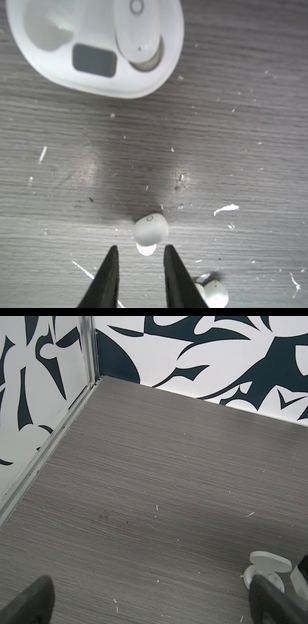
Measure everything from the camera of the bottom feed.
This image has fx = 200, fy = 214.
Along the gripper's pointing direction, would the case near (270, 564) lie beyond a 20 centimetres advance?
No
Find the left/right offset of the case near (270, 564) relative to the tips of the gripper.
18.7 centimetres to the right
